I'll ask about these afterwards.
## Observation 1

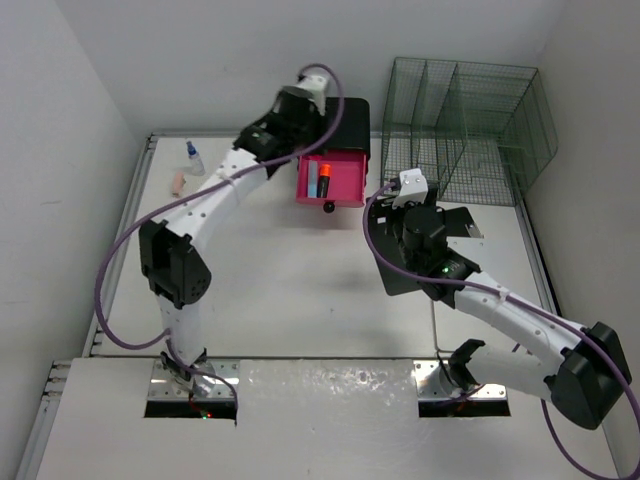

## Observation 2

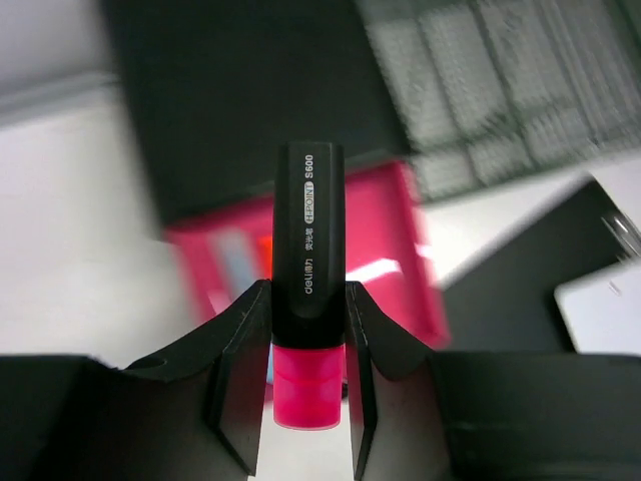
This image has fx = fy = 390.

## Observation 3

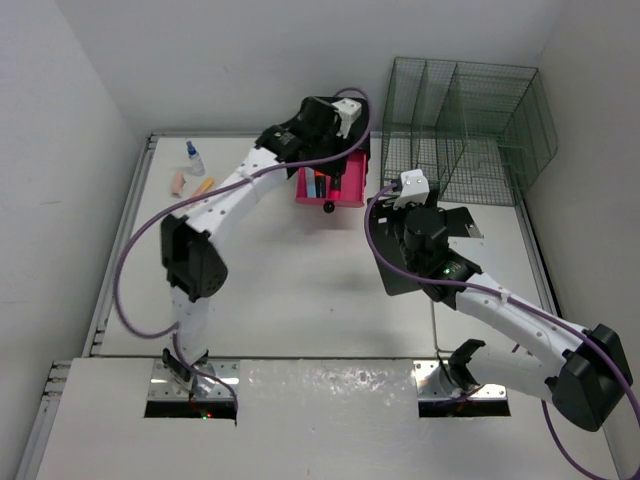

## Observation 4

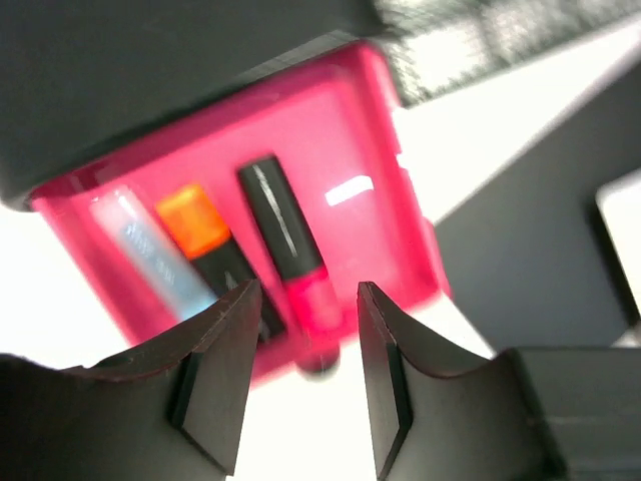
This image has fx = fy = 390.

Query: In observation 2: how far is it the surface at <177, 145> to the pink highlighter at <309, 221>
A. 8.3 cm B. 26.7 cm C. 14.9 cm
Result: C. 14.9 cm
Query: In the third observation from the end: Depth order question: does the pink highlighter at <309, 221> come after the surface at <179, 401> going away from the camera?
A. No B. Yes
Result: B. Yes
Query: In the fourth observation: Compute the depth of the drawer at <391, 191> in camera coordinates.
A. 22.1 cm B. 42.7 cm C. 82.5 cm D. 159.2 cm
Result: A. 22.1 cm
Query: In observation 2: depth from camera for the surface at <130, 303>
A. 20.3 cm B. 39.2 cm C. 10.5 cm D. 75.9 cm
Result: B. 39.2 cm
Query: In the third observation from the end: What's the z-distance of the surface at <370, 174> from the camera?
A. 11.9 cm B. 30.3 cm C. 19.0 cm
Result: B. 30.3 cm
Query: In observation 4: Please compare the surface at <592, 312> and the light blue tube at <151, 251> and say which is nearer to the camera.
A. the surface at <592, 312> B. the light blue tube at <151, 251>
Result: B. the light blue tube at <151, 251>
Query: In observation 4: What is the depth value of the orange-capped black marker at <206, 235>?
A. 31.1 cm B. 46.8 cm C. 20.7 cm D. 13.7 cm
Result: C. 20.7 cm
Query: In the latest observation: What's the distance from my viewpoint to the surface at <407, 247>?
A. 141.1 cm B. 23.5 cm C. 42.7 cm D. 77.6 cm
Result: B. 23.5 cm
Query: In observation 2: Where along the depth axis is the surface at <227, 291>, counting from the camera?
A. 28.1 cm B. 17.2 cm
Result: A. 28.1 cm
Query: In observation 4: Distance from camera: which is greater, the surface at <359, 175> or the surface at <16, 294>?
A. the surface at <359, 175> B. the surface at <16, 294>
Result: B. the surface at <16, 294>
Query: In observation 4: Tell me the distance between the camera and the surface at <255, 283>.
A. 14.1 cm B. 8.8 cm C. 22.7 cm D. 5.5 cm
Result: A. 14.1 cm
